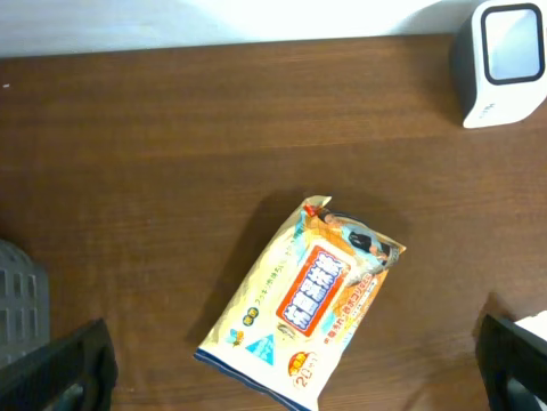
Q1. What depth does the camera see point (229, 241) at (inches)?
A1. Its depth is about 16.8 inches.

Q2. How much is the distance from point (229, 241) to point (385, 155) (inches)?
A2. Somewhere around 8.4 inches.

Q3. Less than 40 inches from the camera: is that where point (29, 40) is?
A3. yes

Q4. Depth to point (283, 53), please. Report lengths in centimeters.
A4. Point (283, 53) sits about 48.0 centimeters away.

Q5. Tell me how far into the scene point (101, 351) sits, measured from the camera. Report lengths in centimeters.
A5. Point (101, 351) sits about 9.4 centimeters away.

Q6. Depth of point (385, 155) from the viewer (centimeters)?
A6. Estimated at 44.4 centimeters.

